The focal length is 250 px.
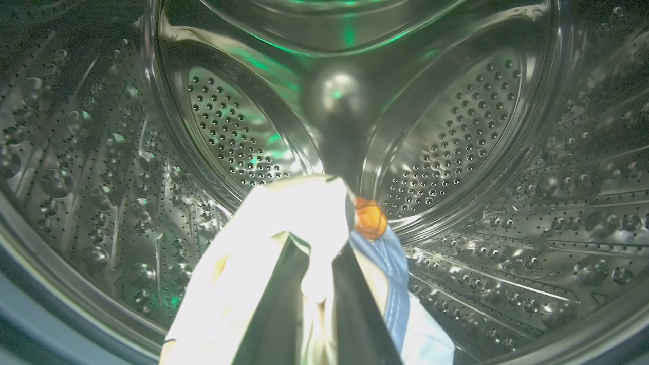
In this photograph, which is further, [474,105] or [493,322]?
[474,105]

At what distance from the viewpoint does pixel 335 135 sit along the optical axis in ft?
1.133

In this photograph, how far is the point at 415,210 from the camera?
15.72 inches

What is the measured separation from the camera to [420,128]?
0.348 metres

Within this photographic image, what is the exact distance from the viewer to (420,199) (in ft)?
1.284

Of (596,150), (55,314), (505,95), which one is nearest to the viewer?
(55,314)

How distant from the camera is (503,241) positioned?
12.10 inches

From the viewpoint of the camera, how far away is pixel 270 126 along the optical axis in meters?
0.367

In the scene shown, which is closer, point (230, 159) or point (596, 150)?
point (596, 150)

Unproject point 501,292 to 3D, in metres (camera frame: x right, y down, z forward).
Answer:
(0.195, 0.121, 0.277)

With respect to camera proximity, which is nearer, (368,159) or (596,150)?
(596,150)

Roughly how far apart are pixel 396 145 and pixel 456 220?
0.468 feet

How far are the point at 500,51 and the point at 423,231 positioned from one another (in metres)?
0.263

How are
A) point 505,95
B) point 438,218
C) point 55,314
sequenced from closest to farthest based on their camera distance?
point 55,314, point 505,95, point 438,218

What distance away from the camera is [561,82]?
0.878 ft

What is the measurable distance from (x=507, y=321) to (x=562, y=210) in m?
0.128

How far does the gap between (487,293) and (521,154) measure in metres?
0.178

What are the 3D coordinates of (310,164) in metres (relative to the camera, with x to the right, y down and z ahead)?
(-0.022, -0.026, 0.374)

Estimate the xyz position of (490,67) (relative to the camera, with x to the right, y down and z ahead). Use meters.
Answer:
(0.205, -0.143, 0.305)

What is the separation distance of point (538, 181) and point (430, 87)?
169 mm

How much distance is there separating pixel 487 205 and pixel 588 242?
126 millimetres

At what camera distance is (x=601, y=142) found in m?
0.233

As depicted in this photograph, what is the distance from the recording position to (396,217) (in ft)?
1.344
